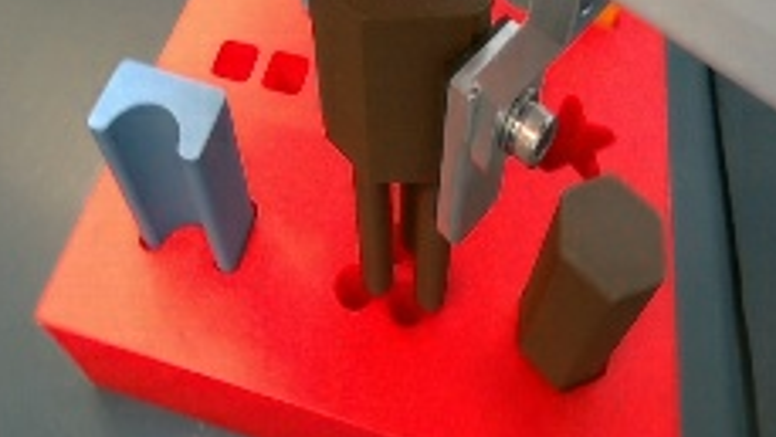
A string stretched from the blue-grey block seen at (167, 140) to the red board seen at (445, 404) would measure 11.6 centimetres.
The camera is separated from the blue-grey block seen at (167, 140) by 17.9 centimetres.
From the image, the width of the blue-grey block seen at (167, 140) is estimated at 4.2 centimetres.
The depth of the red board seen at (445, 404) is 18.2 centimetres.
